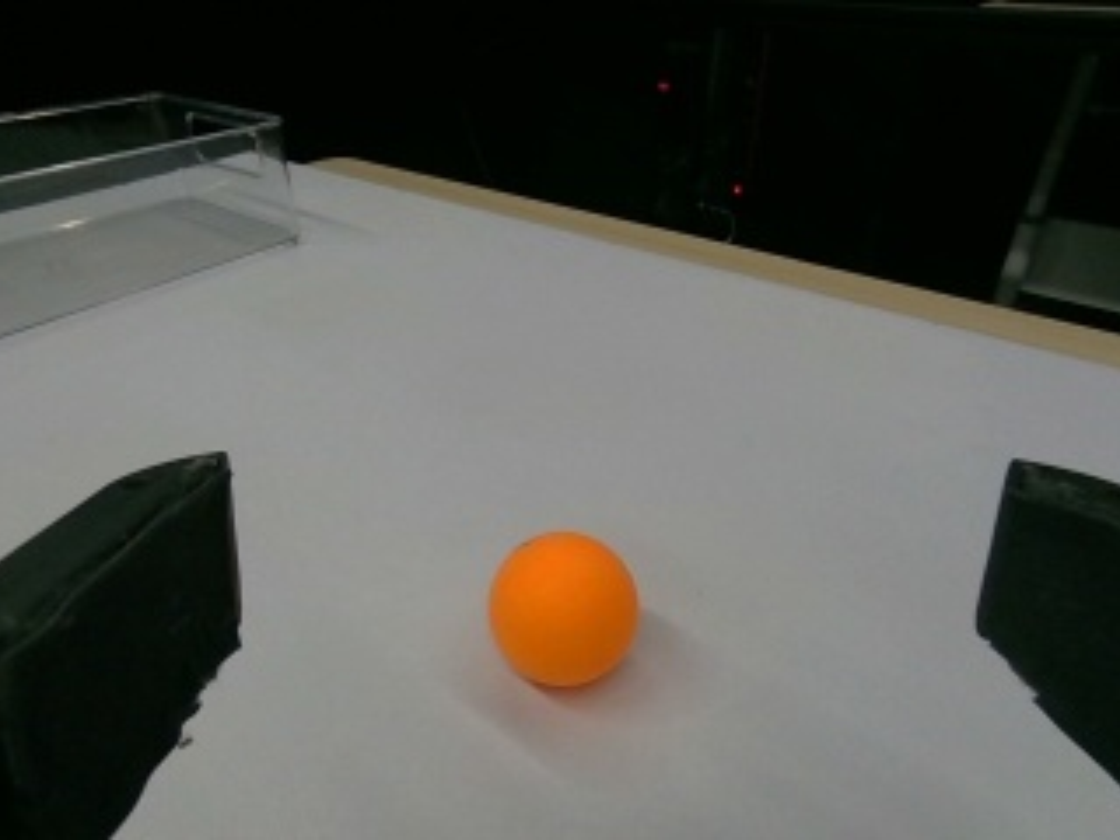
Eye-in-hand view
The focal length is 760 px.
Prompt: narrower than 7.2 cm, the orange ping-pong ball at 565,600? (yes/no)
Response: yes

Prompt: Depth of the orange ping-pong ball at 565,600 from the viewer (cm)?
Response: 18.1 cm or so.

